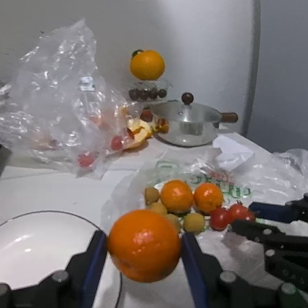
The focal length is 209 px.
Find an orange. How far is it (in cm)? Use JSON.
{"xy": [144, 245], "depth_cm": 10.5}
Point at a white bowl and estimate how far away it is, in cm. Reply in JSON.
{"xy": [21, 255], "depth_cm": 20.6}
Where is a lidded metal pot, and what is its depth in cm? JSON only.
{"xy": [186, 125], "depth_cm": 41.3}
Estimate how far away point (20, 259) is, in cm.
20.1
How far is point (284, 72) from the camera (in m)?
0.441
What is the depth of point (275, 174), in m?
0.298
